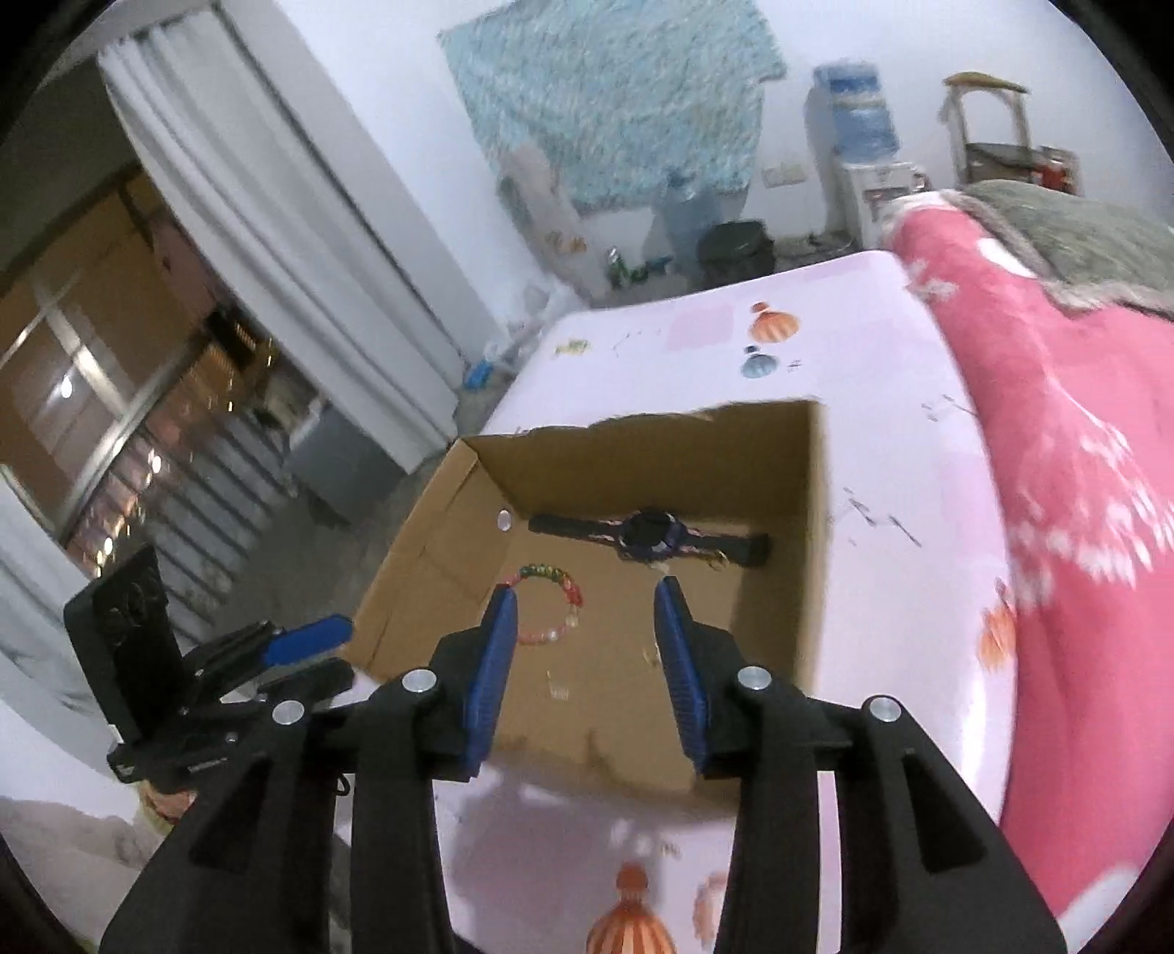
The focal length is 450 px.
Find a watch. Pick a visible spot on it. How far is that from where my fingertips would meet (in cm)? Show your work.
Where the fingertips would meet: at (586, 610), depth ≈ 12.9 cm
Watch: at (650, 534), depth ≈ 34.8 cm
Forward = object depth - fingertip depth = 34.8 - 12.9 = 21.9 cm
Right of the fingertips ≈ 5.2 cm
Down from the fingertips ≈ 0.1 cm
Distance = √(forward² + right² + down²) = √(21.9² + 5.2² + 0.1²) = 22.5 cm
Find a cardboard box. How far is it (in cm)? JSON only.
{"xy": [585, 710], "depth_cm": 29.2}
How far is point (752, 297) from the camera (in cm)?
52.7
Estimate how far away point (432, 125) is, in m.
1.305
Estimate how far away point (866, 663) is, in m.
0.219
